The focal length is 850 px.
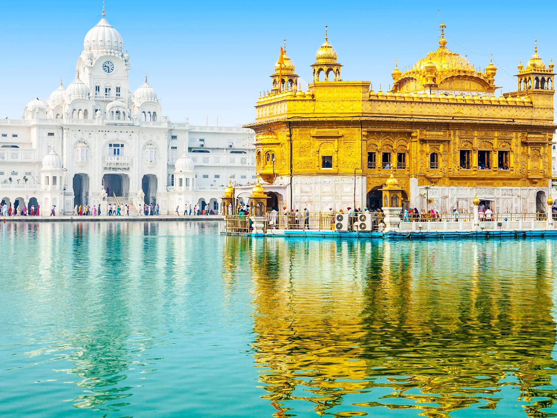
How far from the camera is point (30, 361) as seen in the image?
13165mm

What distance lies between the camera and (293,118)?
154 ft

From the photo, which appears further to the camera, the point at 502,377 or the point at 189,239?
the point at 189,239

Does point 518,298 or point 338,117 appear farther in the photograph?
point 338,117

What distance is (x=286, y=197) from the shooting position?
1875 inches

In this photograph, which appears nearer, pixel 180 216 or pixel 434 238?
pixel 434 238

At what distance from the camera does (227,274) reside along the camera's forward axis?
25588mm

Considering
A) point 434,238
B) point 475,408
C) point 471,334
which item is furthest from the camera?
point 434,238

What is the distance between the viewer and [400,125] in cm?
4845

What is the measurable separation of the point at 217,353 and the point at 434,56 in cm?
4365

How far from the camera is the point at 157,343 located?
14651 millimetres

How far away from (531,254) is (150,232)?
2680cm

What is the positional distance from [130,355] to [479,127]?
39.8 meters

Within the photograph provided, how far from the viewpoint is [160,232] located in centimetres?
5329

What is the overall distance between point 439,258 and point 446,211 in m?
19.3

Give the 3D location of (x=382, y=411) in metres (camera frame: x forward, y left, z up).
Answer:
(10.38, -1.27, -2.47)

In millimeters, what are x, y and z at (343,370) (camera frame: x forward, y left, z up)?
(12384, -950, -2349)

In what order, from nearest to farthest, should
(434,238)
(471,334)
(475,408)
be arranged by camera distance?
(475,408), (471,334), (434,238)

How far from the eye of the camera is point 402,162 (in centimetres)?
4912

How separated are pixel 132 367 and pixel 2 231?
42020mm

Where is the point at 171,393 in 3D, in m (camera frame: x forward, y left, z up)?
(11.32, 1.41, -2.43)

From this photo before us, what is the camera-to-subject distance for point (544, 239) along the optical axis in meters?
41.8

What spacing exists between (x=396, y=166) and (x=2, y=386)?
38.8 meters
